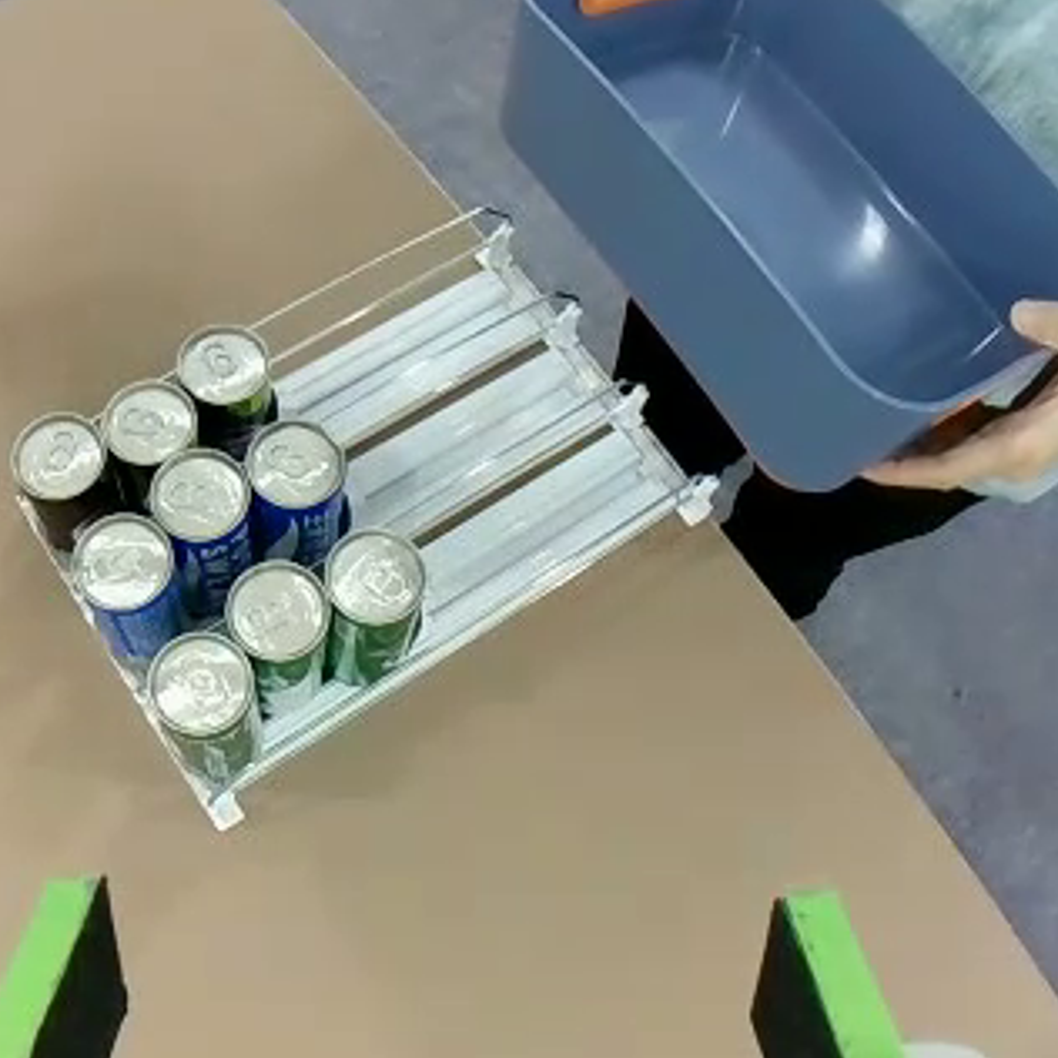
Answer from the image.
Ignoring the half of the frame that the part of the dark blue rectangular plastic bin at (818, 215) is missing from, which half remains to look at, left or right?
Right.
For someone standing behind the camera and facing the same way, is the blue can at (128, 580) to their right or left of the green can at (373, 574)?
Left.
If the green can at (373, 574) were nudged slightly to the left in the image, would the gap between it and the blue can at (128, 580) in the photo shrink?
Yes.
